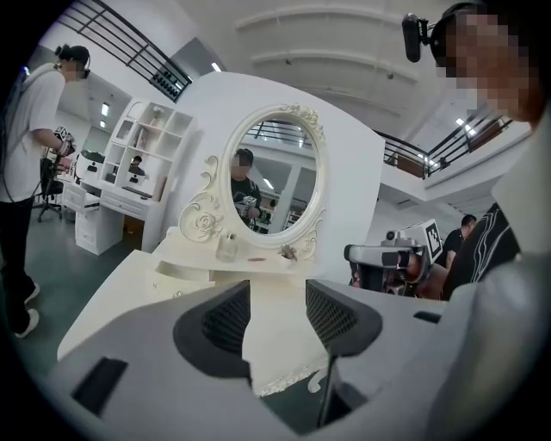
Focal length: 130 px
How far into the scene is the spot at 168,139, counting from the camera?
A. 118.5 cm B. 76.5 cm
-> A.
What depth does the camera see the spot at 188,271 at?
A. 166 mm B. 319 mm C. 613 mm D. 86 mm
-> B.
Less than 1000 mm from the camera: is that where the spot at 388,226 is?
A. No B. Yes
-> A.
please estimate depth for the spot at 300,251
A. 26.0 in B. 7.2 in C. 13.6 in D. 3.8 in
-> A.
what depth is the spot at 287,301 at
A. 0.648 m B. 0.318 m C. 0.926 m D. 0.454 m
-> D.
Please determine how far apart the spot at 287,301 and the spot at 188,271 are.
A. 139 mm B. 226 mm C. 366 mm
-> C.
